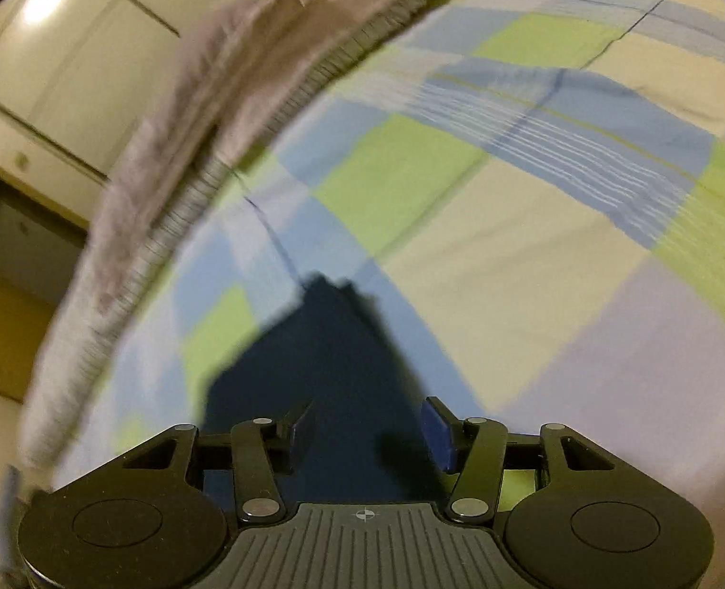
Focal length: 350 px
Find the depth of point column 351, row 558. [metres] about 0.042 metres
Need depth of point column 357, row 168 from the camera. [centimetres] about 43.3 centimetres
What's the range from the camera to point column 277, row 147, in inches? about 24.2 inches
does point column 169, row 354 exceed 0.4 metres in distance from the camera yes
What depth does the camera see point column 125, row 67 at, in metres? about 1.299 metres
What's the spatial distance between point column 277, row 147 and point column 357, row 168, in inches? about 10.5 inches
